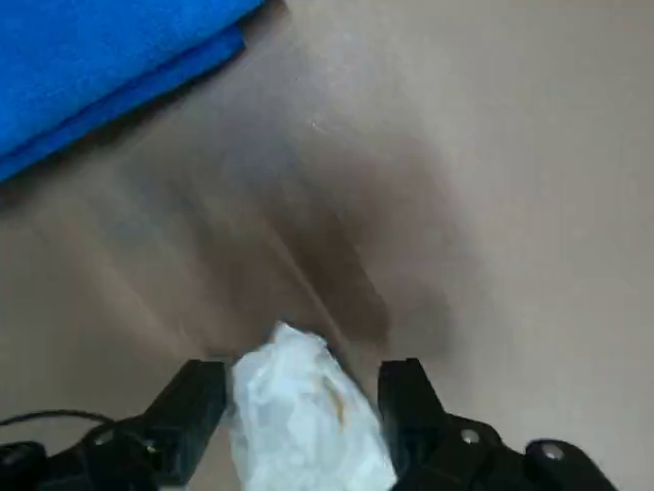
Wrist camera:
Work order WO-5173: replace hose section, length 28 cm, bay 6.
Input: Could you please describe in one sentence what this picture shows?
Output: A black two-fingered gripper is at a crumpled white tissue-like item above a plain beige-grey surface, with a folded blue cloth in the top left corner.
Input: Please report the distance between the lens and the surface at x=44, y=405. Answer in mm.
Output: 182 mm or so.
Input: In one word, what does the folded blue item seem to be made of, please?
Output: Fabric
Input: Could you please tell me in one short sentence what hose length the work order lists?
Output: The work order lists a hose length of 28 cm.
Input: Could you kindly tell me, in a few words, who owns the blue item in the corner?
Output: Sorry, the photo can't show that.
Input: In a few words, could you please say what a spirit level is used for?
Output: Checking if surfaces are level
